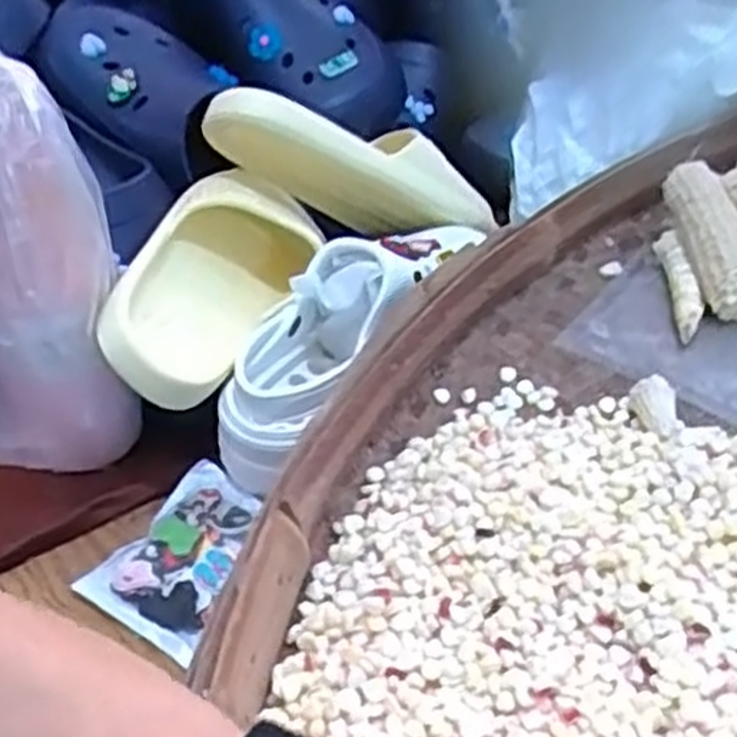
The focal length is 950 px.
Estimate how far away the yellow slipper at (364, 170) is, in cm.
66.5
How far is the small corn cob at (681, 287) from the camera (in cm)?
61.4
